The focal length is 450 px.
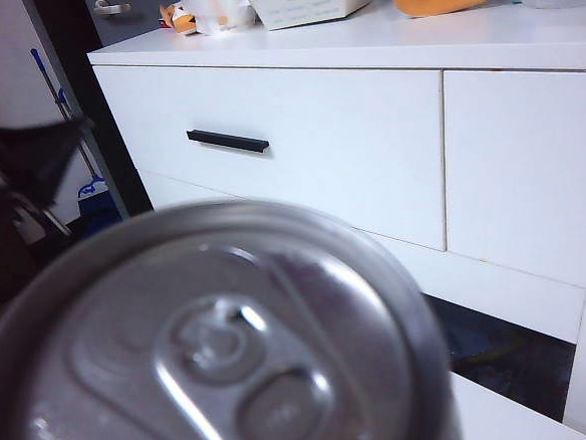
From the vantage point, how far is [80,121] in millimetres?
428

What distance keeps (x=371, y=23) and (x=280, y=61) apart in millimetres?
104

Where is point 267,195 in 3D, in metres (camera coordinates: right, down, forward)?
(-0.035, -0.034, 0.631)

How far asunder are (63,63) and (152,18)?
0.44 metres

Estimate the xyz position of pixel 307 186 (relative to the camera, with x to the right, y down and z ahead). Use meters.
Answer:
(0.018, -0.042, 0.566)

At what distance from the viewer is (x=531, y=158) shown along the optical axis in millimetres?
368

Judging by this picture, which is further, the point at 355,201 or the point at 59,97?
the point at 59,97

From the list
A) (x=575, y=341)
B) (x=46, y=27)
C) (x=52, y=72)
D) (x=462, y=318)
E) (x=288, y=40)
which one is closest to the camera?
(x=575, y=341)

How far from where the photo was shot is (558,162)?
0.36 m

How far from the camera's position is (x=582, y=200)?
360 millimetres

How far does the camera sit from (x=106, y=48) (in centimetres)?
73.5

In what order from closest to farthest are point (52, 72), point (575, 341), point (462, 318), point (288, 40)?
point (575, 341), point (288, 40), point (462, 318), point (52, 72)

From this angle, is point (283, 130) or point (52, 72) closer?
point (283, 130)

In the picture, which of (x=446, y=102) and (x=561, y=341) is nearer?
(x=446, y=102)

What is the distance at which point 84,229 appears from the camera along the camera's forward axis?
2.24 meters

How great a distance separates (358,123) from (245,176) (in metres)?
0.23

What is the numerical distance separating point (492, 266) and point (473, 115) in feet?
0.51

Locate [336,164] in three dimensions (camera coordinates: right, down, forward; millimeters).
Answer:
(49, -63, 513)

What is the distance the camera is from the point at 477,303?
48.7 centimetres

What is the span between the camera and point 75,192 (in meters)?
2.14

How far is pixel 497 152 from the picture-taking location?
0.38 metres

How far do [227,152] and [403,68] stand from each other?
0.30 meters

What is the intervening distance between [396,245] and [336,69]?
204 millimetres
